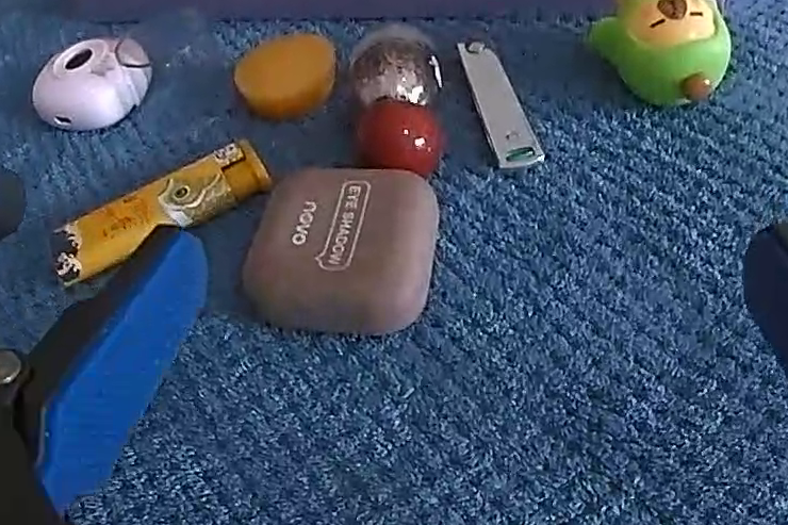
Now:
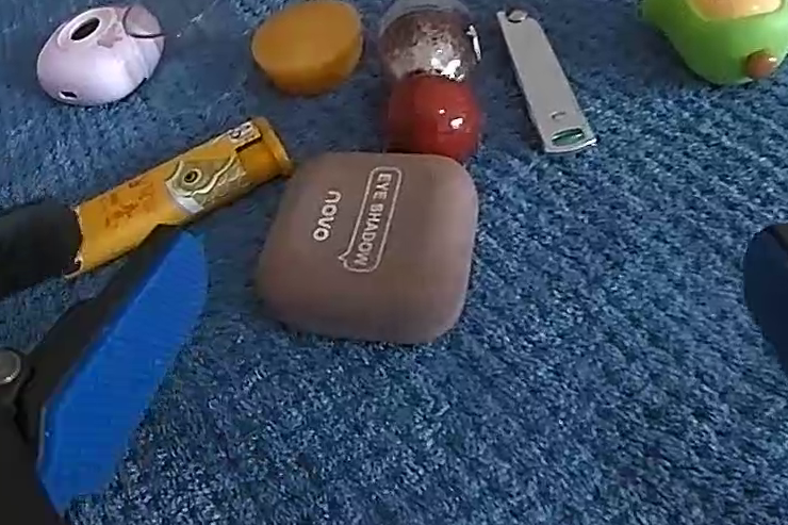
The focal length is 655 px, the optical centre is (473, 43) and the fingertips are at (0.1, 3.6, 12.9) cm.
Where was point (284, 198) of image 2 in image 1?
[266, 209]
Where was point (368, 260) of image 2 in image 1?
[341, 260]
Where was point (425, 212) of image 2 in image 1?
[392, 220]
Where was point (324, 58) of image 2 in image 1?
[300, 86]
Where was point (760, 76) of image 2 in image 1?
[698, 97]
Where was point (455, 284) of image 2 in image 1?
[418, 283]
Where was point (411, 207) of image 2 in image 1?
[379, 215]
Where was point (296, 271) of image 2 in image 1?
[278, 272]
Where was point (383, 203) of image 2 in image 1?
[354, 212]
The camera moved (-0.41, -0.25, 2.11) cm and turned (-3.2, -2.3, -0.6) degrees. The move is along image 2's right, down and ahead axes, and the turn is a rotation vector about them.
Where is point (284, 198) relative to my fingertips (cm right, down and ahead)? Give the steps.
In image 1: (266, 209)
Lens distortion: too large to triangulate
Estimated depth ≈ 15.4 cm
Right of the camera ≈ -4.7 cm
Down from the camera ≈ 3.8 cm
From the fingertips = (right, down, depth) − fingertips = (-4.7, 3.8, 15.4) − (0.1, 3.6, 12.9) = (-4.8, 0.2, 2.5) cm
Would the fingertips close on that exact spot? no
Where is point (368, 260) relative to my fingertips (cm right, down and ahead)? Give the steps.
In image 1: (341, 260)
Lens distortion: too large to triangulate
Estimated depth ≈ 13.5 cm
Right of the camera ≈ -2.3 cm
Down from the camera ≈ 4.7 cm
From the fingertips = (right, down, depth) − fingertips = (-2.3, 4.7, 13.5) − (0.1, 3.6, 12.9) = (-2.4, 1.1, 0.6) cm
Would the fingertips close on that exact spot? maybe
